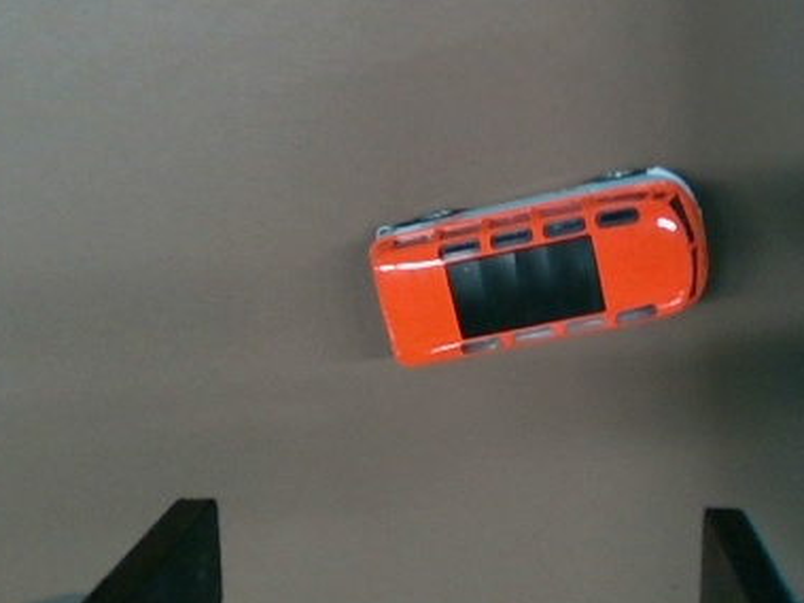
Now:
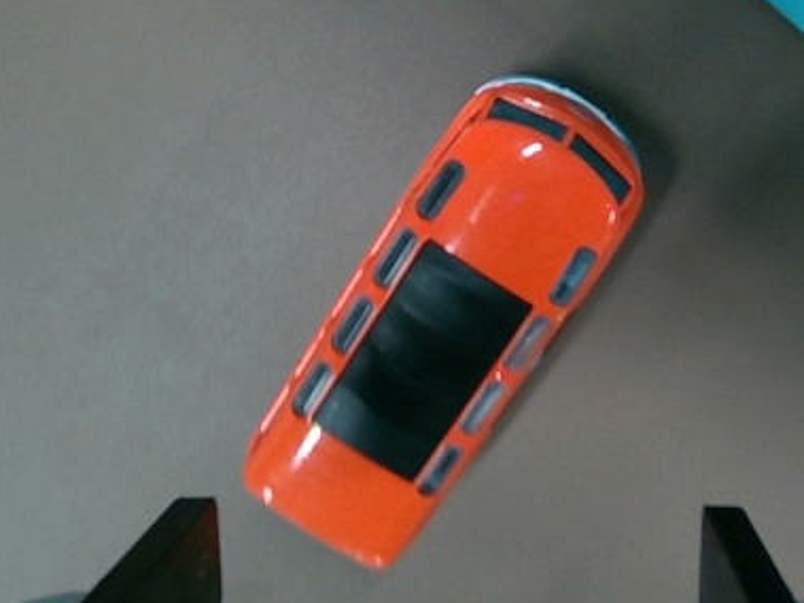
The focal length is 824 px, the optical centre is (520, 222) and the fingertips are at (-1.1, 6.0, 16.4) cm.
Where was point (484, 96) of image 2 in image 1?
[671, 186]
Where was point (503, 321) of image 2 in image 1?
[587, 305]
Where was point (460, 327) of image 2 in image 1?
[566, 291]
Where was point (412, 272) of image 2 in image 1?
[568, 243]
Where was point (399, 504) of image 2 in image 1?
[443, 341]
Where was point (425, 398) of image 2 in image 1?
[515, 306]
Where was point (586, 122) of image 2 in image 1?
[700, 241]
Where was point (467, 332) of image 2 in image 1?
[567, 296]
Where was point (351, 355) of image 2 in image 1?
[497, 252]
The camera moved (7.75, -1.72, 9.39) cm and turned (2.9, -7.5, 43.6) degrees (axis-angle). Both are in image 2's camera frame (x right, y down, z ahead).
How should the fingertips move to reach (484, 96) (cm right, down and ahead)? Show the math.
Match in image 1: (671, 186)
Lens distortion: small
Without the rotation = (671, 186) rotated by (-2.9, 7.5, -43.6) degrees = (721, 87)
Parallax in x = 721 - 484 = 237 px
Pixels from centre = 721 - 520 = 201 px
Depth = (focal length · move right - pixels from centre · move ahead) / parallax = (824 · 7.75 - 201 · 9.39) / 237 = (6386 - 1887.39) / 237 = 4498.61 / 237 = 19.0 cm
Right of the camera = (x - centre x) · depth / focal length = (484 - 520) · 19.0 / 824 = -0.8 cm
Down from the camera = (y - centre y) · depth / focal length = (96 - 222) · 19.0 / 824 = -2.9 cm
Offset = (right, down, depth) - fingertips = (-0.8, -2.9, 19.0) - (-1.1, 6.0, 16.4) = (0.3, -8.9, 2.6) cm
Between the fingers? no
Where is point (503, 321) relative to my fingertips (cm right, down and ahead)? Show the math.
Match in image 1: (587, 305)
Lens distortion: small
Without the rotation = (587, 305) rotated by (-2.9, 7.5, -43.6) degrees = (743, 235)
Parallax in x = 743 - 503 = 240 px
Pixels from centre = 743 - 520 = 223 px
Depth = (focal length · move right - pixels from centre · move ahead) / parallax = (824 · 7.75 - 223 · 9.39) / 240 = (6386 - 2093.97) / 240 = 4292.03 / 240 = 17.9 cm
Right of the camera = (x - centre x) · depth / focal length = (503 - 520) · 17.9 / 824 = -0.4 cm
Down from the camera = (y - centre y) · depth / focal length = (321 - 222) · 17.9 / 824 = 2.2 cm
Offset = (right, down, depth) - fingertips = (-0.4, 2.2, 17.9) - (-1.1, 6.0, 16.4) = (0.7, -3.8, 1.5) cm
Between the fingers? no
